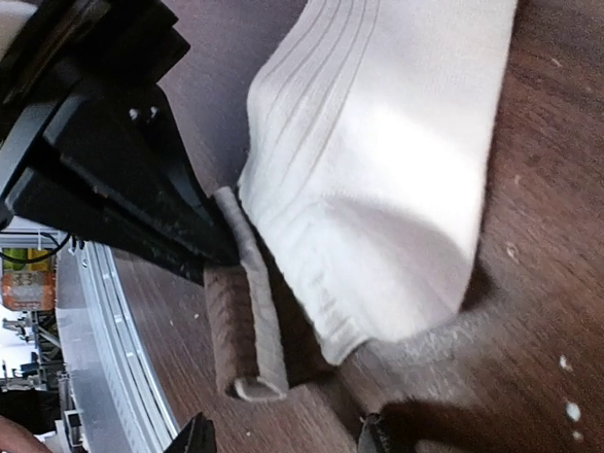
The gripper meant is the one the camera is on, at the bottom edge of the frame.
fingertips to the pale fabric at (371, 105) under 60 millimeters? no
